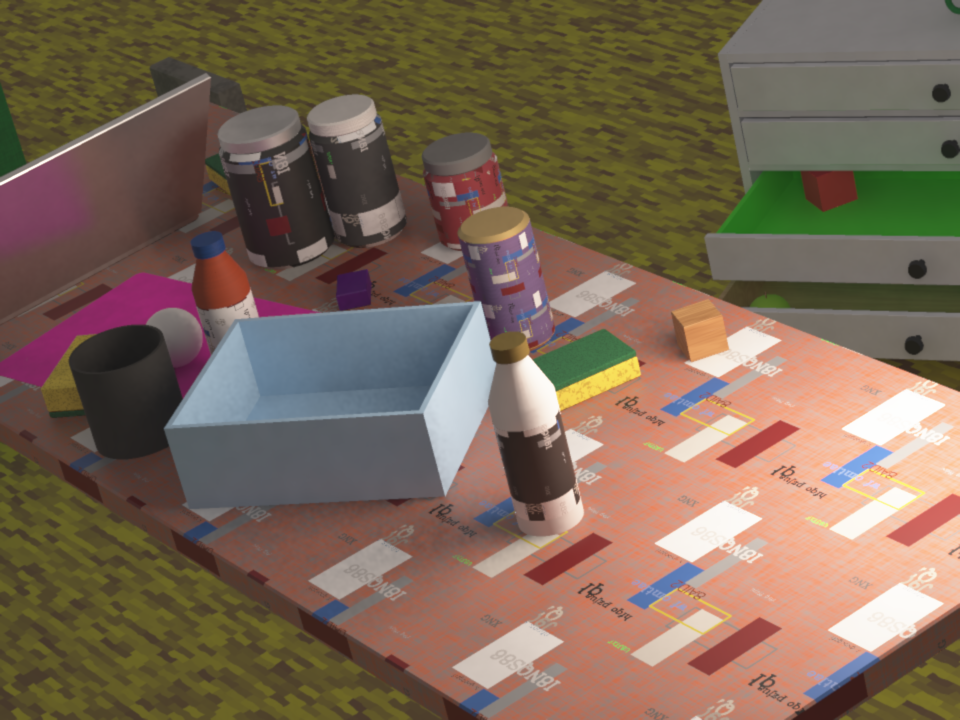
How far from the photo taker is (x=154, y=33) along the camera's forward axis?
20.840 ft

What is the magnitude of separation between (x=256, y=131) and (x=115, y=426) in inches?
15.38

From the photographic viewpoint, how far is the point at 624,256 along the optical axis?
4912mm

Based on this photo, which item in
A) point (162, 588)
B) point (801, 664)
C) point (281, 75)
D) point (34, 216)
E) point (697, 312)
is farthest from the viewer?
point (281, 75)

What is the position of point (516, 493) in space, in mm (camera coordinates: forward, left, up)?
(2369, -30, -108)

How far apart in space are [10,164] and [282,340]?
197.1 centimetres

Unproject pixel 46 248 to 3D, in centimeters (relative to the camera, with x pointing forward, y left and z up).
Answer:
(292.9, 43.4, 11.2)

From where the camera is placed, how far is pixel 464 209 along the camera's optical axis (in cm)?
284.4

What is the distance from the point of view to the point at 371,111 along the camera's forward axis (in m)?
2.881

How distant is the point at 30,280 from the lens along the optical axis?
294.7cm

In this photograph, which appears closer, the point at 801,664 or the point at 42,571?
the point at 801,664

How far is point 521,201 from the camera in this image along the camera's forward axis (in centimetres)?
519.1

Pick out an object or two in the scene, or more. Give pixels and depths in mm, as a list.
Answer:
- can [507,274]: 2618 mm
- ball [179,334]: 2755 mm

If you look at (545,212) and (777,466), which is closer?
(777,466)

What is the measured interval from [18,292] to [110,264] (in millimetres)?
119

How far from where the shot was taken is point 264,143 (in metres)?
2.863

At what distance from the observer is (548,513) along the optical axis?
2.367 meters

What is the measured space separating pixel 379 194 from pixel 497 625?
737 millimetres
